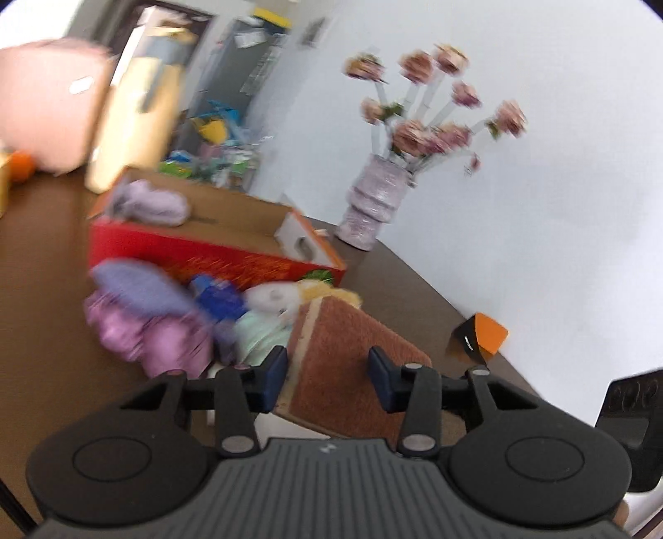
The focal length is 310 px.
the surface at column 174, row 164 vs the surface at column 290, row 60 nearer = surface at column 290, row 60
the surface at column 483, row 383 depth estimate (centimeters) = 8.4
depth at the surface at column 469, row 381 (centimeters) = 9.1
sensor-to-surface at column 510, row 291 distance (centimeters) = 65.9
